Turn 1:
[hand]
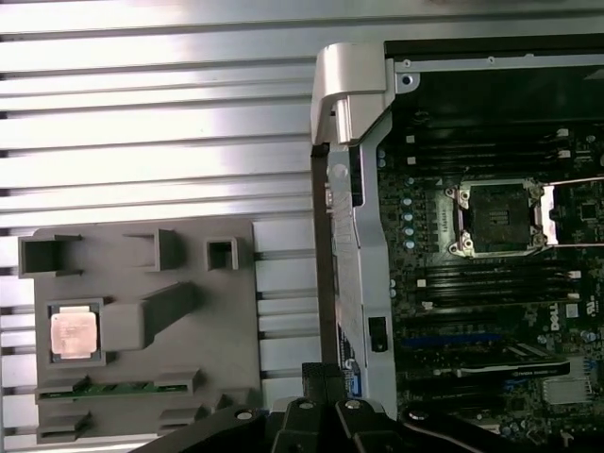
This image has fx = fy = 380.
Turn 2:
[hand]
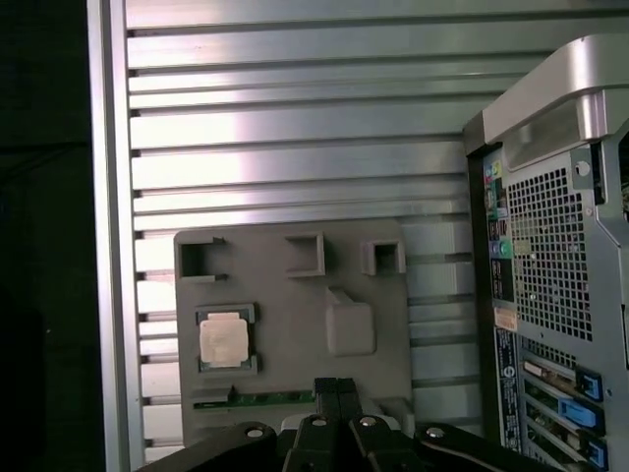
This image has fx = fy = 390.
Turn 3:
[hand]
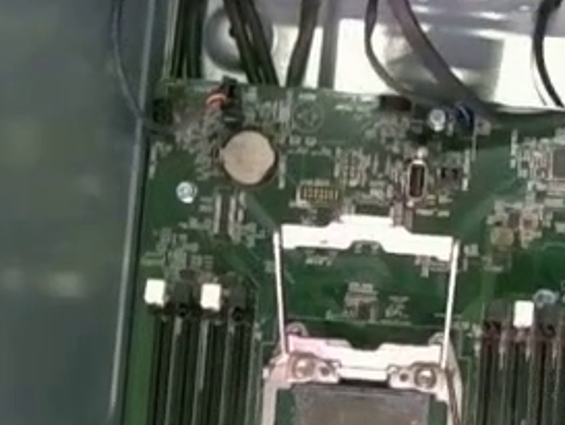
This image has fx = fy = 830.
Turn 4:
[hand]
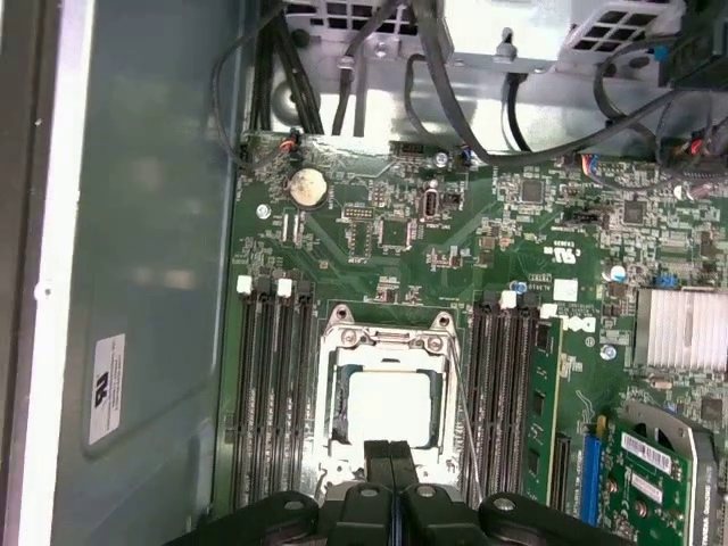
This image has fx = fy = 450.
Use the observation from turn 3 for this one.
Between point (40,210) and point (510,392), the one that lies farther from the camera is point (510,392).
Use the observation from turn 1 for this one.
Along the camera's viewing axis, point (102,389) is 0.35 metres out.
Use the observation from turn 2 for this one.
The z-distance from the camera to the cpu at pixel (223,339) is 0.35 metres.
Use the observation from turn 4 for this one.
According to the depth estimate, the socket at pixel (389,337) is 0.24 metres from the camera.
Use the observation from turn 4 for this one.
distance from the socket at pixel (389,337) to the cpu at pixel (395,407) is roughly 0.04 metres
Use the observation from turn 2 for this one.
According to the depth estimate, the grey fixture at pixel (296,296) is 0.37 metres from the camera.
